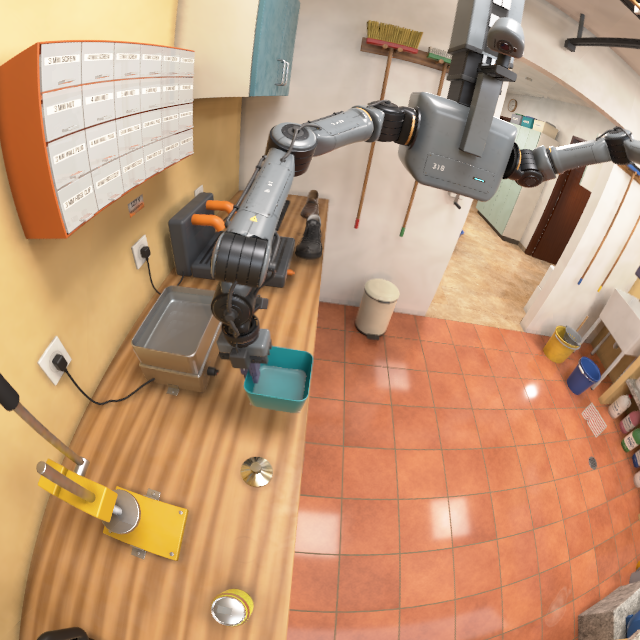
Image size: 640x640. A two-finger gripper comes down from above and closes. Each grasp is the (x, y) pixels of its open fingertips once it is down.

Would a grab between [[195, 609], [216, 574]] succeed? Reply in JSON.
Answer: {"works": false, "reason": "misses"}

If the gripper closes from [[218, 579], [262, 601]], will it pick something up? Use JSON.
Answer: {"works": false, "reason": "slips"}

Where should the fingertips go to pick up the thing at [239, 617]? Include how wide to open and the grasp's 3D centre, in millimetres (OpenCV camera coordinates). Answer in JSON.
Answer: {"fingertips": [[212, 591], [252, 623]], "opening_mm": 86, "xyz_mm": [-144, 473, 308]}

